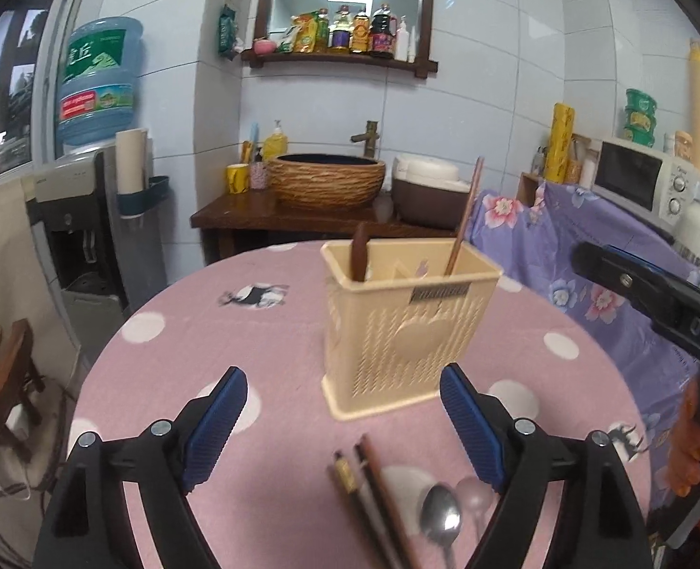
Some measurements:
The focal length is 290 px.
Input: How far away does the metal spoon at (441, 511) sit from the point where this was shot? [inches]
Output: around 6.5 in
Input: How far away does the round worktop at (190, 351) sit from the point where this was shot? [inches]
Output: around 12.3 in
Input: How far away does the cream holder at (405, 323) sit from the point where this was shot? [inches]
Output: around 8.3 in
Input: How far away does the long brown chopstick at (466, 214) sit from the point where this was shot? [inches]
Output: around 10.5 in
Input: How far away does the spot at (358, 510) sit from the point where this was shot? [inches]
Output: around 7.0 in
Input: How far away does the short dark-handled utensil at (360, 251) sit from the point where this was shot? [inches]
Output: around 9.1 in
